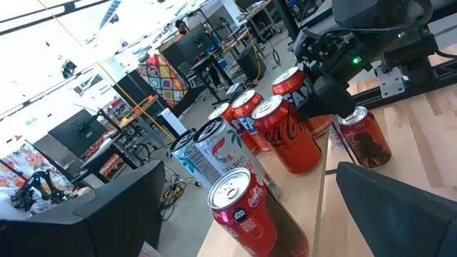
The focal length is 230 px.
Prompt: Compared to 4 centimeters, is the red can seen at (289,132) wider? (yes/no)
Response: Yes

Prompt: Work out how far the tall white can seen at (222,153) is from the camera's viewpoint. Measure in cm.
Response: About 31.1 centimeters

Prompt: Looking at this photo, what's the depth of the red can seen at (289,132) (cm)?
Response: About 33.5 centimeters

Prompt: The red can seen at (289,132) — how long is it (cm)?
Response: About 12.9 centimeters

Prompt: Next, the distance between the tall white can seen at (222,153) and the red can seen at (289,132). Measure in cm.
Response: About 10.3 centimeters

